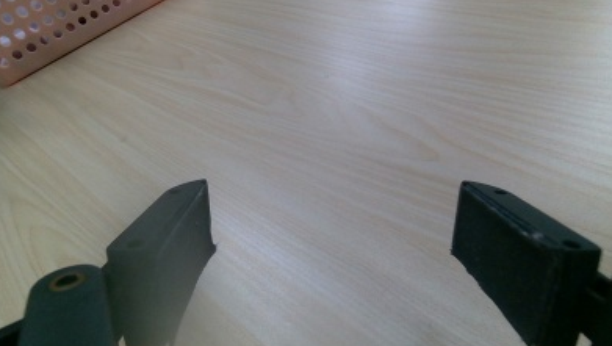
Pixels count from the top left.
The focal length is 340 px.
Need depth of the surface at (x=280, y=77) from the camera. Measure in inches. approx. 10.8 in
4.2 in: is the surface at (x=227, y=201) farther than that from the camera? yes
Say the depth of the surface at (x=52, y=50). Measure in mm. approx. 367 mm
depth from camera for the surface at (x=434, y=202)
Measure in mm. approx. 175 mm
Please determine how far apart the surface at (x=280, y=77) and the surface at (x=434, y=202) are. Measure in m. approx. 0.161 m
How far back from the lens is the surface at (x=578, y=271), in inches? approx. 2.5 in
